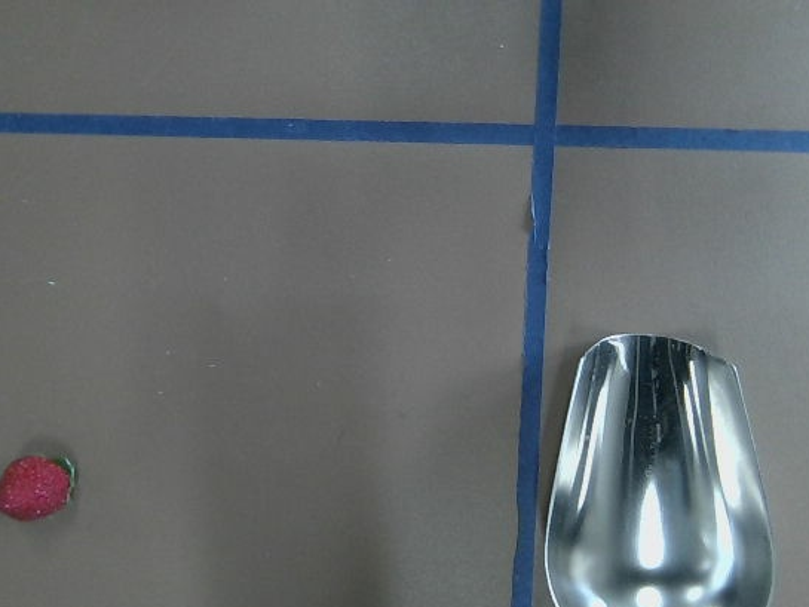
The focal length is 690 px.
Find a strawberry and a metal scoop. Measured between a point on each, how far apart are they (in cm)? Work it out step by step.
Strawberry: pixel (34, 486), depth ≈ 32.7 cm
Metal scoop: pixel (658, 514), depth ≈ 31.3 cm
Offset in the image plane ≈ 29.2 cm
Depth offset = 32.7 − 31.3 = 1.4 cm
Straight-line distance = √(offset in the image plane² + depth offset²) = √(29.2² + 1.4²) = 29.2 cm
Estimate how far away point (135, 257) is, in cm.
34.3
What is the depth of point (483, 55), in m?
0.331
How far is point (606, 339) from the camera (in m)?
0.326
